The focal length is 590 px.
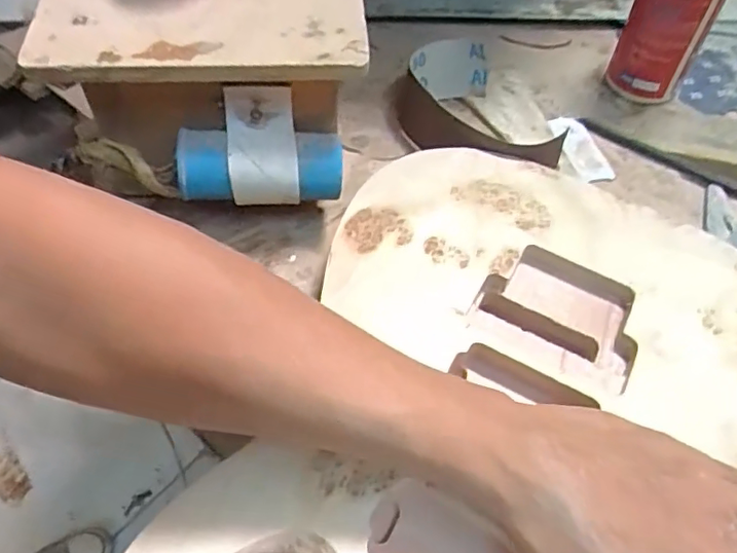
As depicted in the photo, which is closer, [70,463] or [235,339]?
[235,339]

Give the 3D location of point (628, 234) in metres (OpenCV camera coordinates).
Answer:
(0.170, -0.027, 0.386)

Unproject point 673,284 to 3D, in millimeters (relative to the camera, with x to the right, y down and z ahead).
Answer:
(187, 5, 361)

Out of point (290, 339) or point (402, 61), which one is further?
point (402, 61)

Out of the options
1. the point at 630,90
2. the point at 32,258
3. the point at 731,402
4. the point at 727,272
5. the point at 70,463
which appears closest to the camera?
the point at 32,258

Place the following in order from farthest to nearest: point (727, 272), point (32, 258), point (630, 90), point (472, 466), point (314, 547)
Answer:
point (630, 90) > point (727, 272) > point (314, 547) > point (472, 466) > point (32, 258)

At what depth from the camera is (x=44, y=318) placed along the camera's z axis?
0.214 m

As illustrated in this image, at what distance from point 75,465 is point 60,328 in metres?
0.932

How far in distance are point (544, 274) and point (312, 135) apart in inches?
7.03

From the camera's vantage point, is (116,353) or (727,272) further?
(727,272)

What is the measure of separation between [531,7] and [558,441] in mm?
482

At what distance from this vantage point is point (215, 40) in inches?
13.45

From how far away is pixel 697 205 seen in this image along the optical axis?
46.1 centimetres

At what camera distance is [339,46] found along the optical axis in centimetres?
34.3

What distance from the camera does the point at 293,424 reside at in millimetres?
241

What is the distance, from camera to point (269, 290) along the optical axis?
0.242 meters

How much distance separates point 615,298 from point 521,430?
0.499 ft

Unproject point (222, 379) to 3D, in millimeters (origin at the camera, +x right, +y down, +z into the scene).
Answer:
(-56, 39, 225)

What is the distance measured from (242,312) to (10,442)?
3.341ft

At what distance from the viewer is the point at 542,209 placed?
39.4 centimetres

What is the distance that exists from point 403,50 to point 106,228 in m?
0.394

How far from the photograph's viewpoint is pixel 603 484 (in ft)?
0.817

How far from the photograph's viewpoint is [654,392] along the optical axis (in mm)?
323
